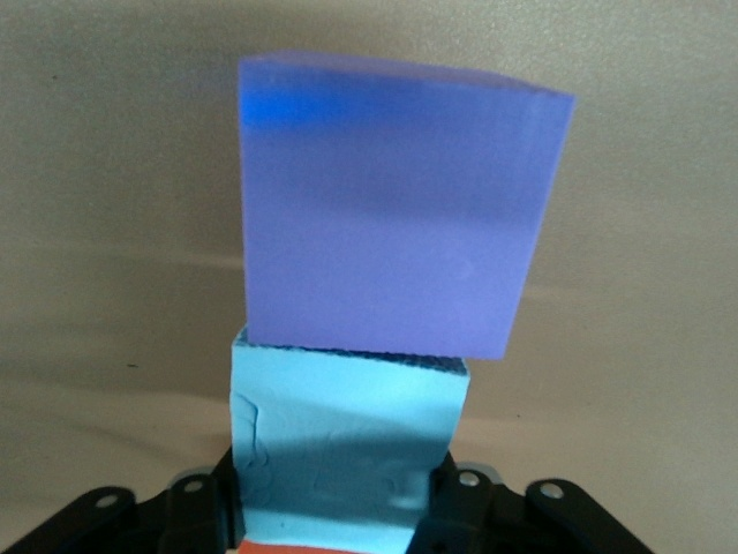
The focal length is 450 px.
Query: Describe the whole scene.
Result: A bluish-purple block sits above a light blue block, with a bit of something orange-red showing at the bottom edge. Black gripper fingers are on either side of the light blue block. The background is a plain beige-grey surface.
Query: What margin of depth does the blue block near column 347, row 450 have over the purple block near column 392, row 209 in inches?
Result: 1.2
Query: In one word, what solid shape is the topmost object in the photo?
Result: Cube
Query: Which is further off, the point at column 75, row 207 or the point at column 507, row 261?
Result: point at column 75, row 207
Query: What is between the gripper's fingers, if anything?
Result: A light blue block
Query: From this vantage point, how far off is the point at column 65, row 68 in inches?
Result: 5.2
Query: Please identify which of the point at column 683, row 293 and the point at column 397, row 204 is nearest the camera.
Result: point at column 397, row 204
